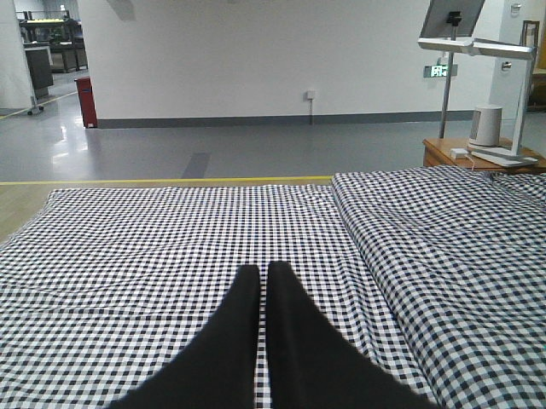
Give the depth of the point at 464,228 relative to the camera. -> 1.004 metres
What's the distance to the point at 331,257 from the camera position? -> 1.039 metres
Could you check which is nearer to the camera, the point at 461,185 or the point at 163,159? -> the point at 461,185
